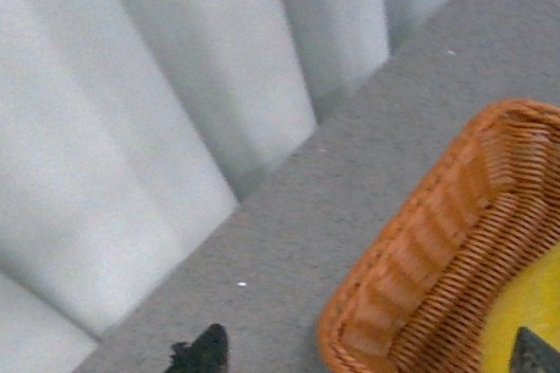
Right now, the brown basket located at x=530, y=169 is 36 cm from the gripper tips.
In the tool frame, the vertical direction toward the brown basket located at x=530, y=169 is down.
